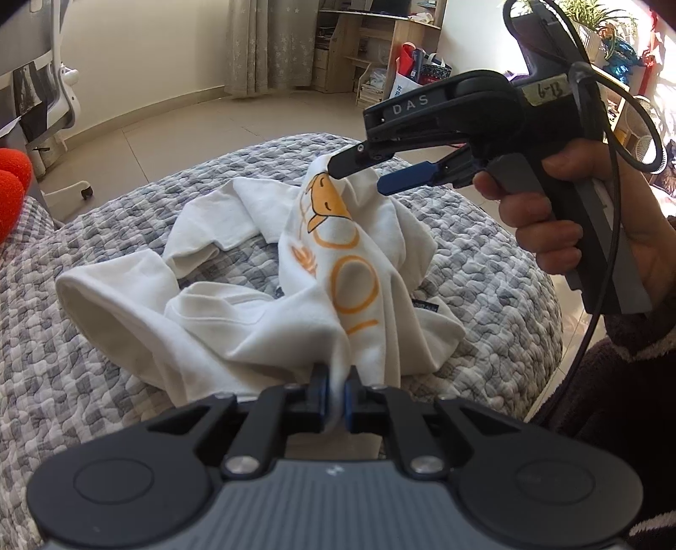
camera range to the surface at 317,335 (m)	0.14
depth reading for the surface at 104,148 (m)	1.32
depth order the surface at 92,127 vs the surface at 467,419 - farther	surface at 92,127
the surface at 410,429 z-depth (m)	0.07
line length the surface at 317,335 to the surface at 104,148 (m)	1.99
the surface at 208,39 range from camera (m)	1.49
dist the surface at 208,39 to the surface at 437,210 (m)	2.23
